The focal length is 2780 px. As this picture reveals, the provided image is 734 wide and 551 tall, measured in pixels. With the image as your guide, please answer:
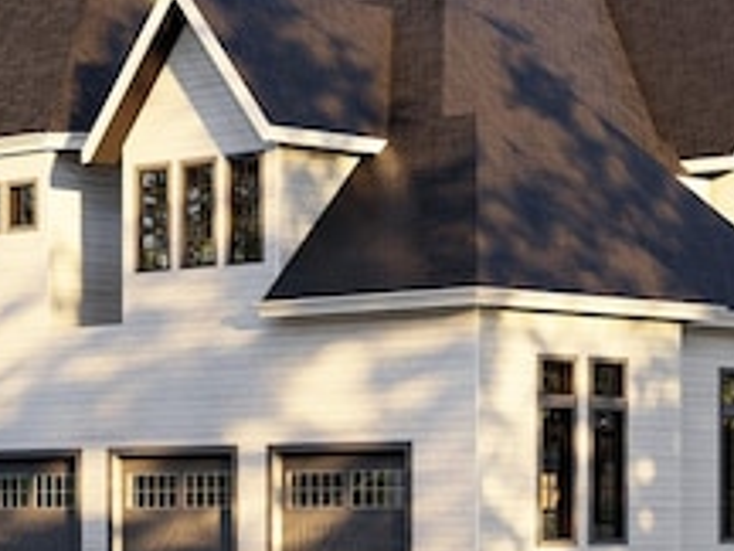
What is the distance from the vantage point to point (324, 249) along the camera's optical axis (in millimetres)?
33608

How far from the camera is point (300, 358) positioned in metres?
33.6

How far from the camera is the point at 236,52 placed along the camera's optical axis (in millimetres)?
34291

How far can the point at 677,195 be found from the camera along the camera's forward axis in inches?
1414

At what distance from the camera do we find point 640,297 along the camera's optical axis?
33.1 metres

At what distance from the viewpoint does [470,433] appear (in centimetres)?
3162

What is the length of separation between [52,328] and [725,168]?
31.4ft

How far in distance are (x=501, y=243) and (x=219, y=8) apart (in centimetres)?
517

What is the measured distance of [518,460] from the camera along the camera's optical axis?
32018mm

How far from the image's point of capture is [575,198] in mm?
34015

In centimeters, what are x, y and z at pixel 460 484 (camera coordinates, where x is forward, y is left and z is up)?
(3170, -106, -238)

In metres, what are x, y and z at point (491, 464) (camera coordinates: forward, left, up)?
(31.75, -1.41, -2.15)

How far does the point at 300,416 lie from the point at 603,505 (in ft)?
12.4

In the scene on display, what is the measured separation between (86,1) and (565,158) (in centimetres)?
870

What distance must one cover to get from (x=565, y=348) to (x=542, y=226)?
1544 millimetres

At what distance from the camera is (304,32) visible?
3537 centimetres

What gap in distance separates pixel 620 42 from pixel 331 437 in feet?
38.7

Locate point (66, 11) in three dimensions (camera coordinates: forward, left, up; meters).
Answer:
(40.10, 4.24, 3.73)
